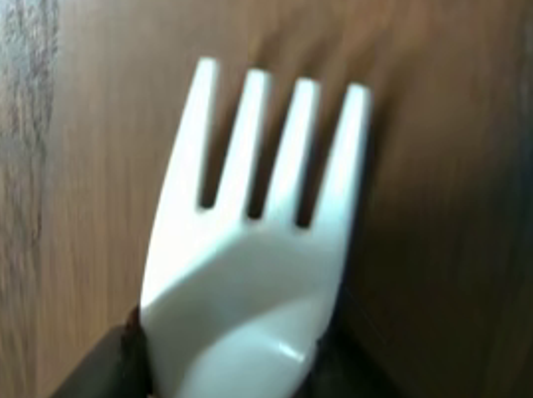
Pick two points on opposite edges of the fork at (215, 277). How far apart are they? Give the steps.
Actual size: about 2.5 cm
Edges: (147, 264), (334, 301)
Size in the image = sqrt((334 - 147)^2 + (301 - 264)^2) = 191 px
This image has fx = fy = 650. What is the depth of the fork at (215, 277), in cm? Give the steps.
Depth = focal length * actual size / size in the image = 650 * 2.5 / 191 = 8.5 cm
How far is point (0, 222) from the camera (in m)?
0.090
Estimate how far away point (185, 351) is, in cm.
8.6
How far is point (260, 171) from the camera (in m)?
0.083
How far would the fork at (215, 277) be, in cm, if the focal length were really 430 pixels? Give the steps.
Depth = focal length * actual size / size in the image = 430 * 2.5 / 191 = 5.6 cm
